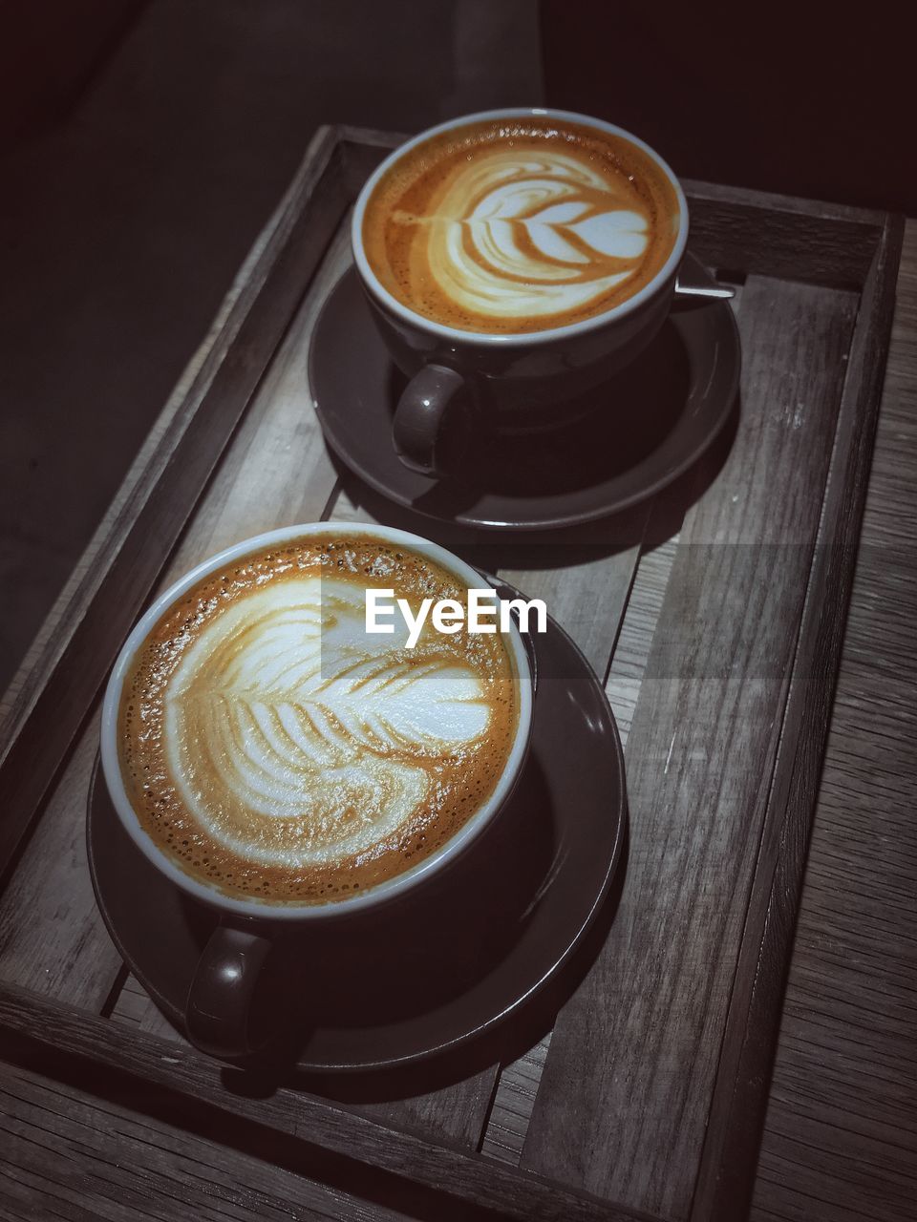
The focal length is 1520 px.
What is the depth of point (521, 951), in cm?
38.9
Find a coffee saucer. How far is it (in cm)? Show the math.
Location: (420, 933)
Opposite edges: (160, 1006), (623, 833)
Size in the image = √((623 - 160)² + (1006 - 833)²) = 494 px
Real size ≈ 12.8 cm
Distance from the camera = focal length · real size / size in the image = 1520 · 12.8 / 494 = 39.4 cm
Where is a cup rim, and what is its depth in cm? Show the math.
Location: (379, 889)
Opposite edges: (104, 771), (529, 698)
Size in the image = √((529 - 104)² + (771 - 698)²) = 431 px
Real size ≈ 10.5 cm
Distance from the camera = focal length · real size / size in the image = 1520 · 10.5 / 431 = 37.0 cm
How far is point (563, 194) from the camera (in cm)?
48.4
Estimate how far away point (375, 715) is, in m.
0.388
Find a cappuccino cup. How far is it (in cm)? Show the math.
Location: (307, 740)
Opposite edges: (190, 1037), (428, 541)
Size in the image = √((428 - 190)² + (1037 - 541)²) = 550 px
Real size ≈ 13.9 cm
Distance from the camera = focal length · real size / size in the image = 1520 · 13.9 / 550 = 38.4 cm
